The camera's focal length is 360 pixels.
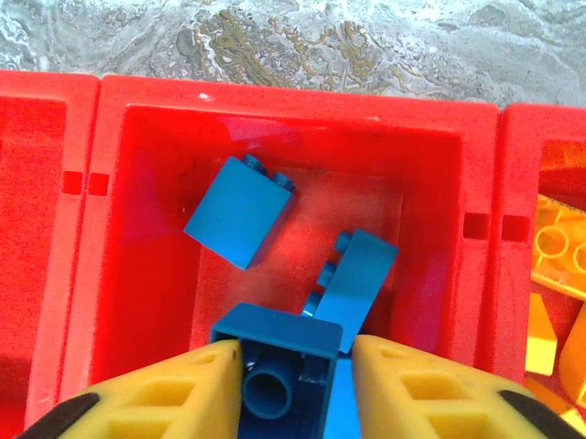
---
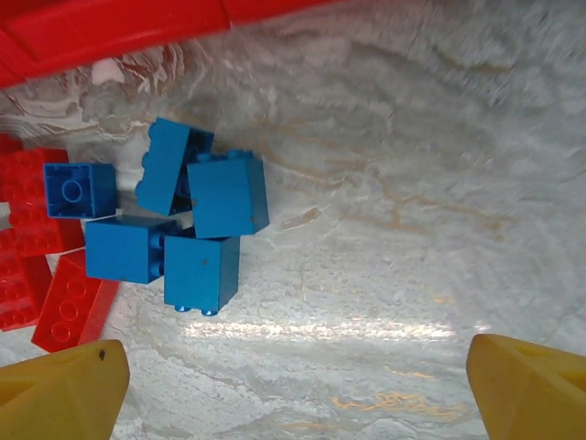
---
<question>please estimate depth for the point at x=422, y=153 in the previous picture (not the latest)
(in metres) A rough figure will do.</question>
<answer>0.12 m</answer>
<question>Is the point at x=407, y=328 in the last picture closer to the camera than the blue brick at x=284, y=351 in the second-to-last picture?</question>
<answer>no</answer>
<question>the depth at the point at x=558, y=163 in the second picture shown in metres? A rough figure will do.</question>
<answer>0.18 m</answer>
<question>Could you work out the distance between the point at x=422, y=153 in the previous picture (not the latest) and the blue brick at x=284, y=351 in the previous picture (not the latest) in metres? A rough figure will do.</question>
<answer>0.08 m</answer>
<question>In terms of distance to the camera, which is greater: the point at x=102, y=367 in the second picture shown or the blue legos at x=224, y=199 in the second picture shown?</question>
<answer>the blue legos at x=224, y=199 in the second picture shown</answer>
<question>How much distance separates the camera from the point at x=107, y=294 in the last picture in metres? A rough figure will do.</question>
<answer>0.22 m</answer>
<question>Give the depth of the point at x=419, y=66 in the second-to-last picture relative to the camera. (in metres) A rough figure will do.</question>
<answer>0.18 m</answer>
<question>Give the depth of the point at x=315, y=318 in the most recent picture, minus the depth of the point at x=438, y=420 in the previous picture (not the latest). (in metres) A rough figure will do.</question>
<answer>0.16 m</answer>
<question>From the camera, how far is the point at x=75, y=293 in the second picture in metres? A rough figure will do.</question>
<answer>0.22 m</answer>
